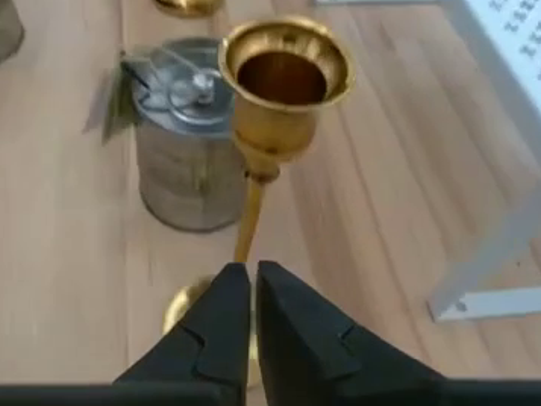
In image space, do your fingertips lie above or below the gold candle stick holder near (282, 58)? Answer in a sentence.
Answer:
The fingertips appear below the gold candle stick holder near (282, 58) in the camera image.
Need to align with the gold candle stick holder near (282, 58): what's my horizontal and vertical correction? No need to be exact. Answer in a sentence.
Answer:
The planar move that aligns the end effector with the gold candle stick holder near (282, 58) is 0.01 m right and 0.05 m up.
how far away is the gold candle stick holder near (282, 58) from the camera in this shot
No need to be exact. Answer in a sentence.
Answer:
From the viewpoint of this photo, the gold candle stick holder near (282, 58) is 0.13 m away.
